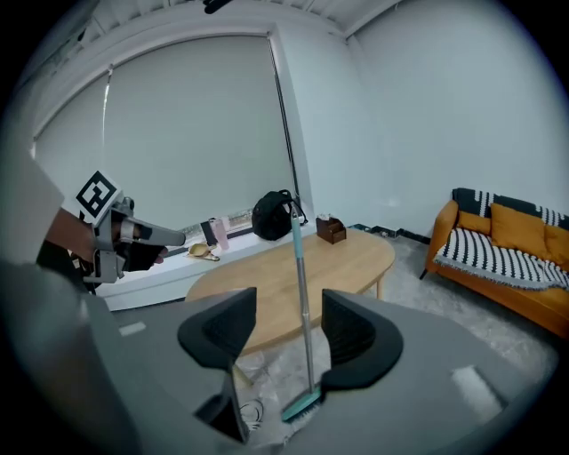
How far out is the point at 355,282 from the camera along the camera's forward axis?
16.72 inches

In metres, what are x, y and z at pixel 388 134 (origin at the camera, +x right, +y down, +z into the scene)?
(1.116, -1.005, 1.106)

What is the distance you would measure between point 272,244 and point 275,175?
62.6cm

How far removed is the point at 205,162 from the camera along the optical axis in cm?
92.5

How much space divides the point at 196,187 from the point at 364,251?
1240 mm

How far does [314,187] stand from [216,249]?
3.155 ft

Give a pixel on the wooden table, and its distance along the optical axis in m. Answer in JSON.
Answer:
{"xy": [356, 259], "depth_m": 0.542}

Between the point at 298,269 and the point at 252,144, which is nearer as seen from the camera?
the point at 298,269

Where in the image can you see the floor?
(428, 292)

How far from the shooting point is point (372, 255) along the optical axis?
53.6 centimetres

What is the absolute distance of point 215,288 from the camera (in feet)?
1.672

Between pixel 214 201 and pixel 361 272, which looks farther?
pixel 214 201

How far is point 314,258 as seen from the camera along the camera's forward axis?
2.022ft

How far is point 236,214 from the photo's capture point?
1.306 metres

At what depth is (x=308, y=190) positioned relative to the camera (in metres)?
1.121

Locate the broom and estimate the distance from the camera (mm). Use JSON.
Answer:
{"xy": [302, 292], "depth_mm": 317}

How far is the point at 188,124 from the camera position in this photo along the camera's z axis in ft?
2.556

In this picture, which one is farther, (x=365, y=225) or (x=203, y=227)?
(x=365, y=225)

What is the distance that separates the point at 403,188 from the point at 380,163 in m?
0.402

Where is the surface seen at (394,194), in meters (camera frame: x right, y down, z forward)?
(1.248, -0.363, 1.301)

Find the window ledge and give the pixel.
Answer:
[164,267]
